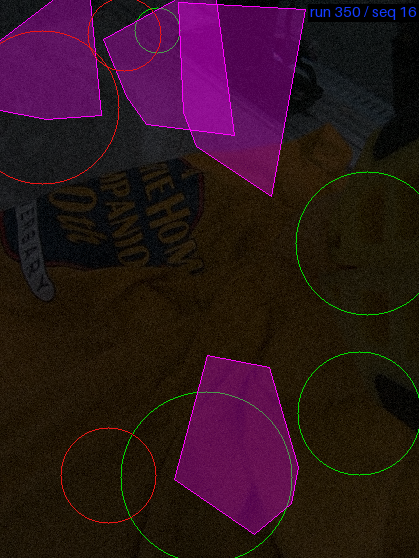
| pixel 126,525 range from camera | 14.9 cm |
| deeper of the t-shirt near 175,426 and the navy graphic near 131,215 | the navy graphic |
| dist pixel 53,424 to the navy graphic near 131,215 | 15.0 cm |
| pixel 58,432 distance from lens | 16.2 cm |
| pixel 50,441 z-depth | 16.1 cm |
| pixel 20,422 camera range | 16.7 cm |
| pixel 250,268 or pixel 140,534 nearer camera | pixel 140,534 |
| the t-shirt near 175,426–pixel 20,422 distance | 7.6 cm |
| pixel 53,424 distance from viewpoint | 16.3 cm |
